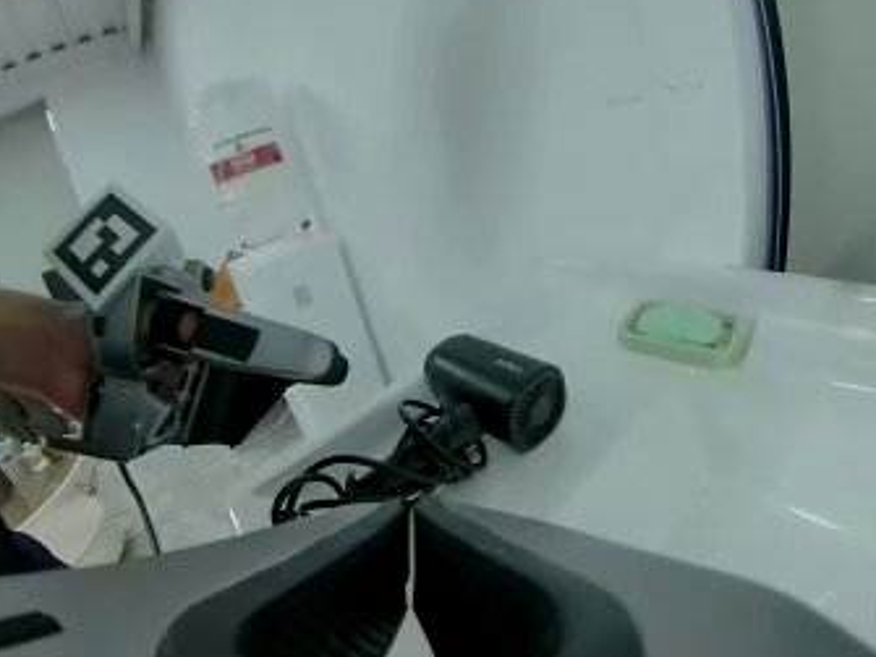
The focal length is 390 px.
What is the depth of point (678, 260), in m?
0.410
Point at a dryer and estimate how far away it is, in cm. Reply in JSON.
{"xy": [498, 391], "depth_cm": 30.4}
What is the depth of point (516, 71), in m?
0.476
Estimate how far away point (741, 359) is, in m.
0.307
